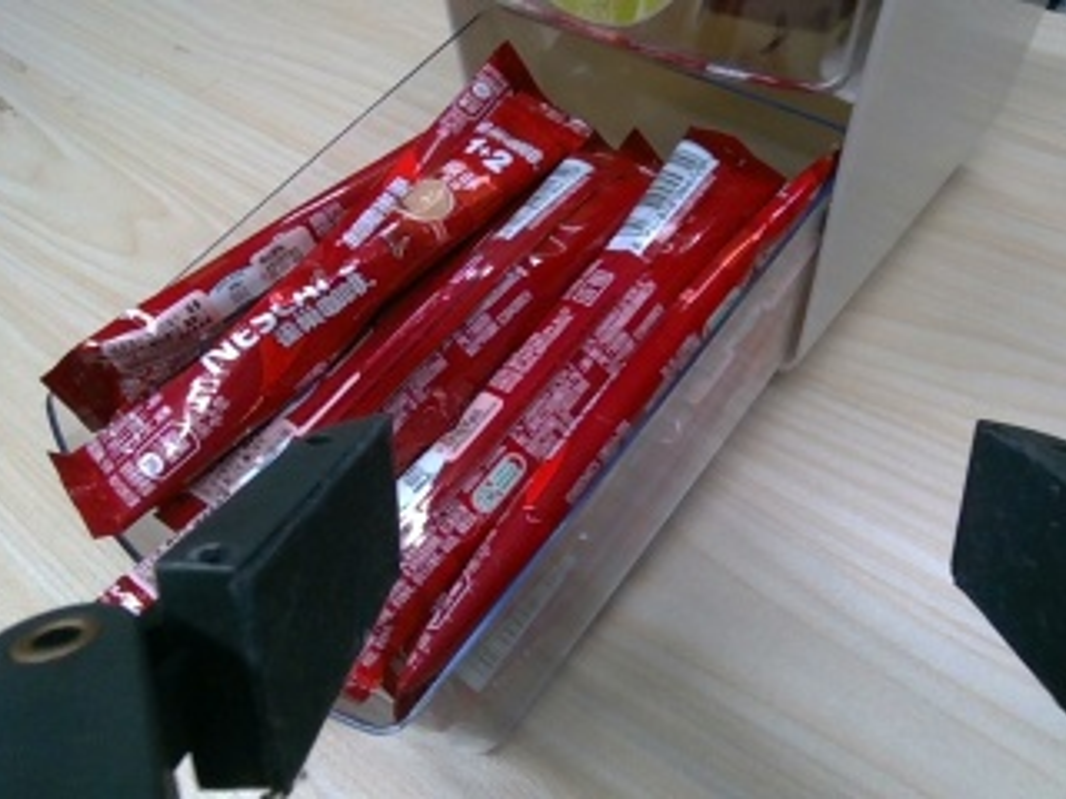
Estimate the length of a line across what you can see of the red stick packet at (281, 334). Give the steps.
True size ~ 14.8 cm
Edges: (80, 508), (548, 106)
Size in the image = sqrt((548 - 80)**2 + (508 - 106)**2) = 617 px
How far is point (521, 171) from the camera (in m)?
0.184
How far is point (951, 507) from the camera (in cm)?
20.3
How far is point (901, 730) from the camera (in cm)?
17.0
